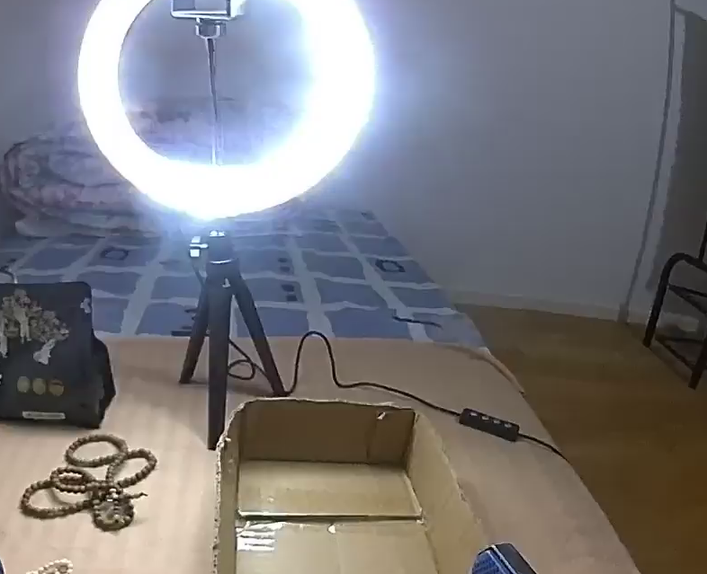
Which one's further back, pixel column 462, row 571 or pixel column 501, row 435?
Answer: Out of pixel column 462, row 571 and pixel column 501, row 435, the one further from the camera is pixel column 501, row 435.
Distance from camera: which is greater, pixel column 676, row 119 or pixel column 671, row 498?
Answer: Of pixel column 676, row 119 and pixel column 671, row 498, the more distant from the viewpoint is pixel column 676, row 119.
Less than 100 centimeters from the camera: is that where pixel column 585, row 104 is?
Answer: no
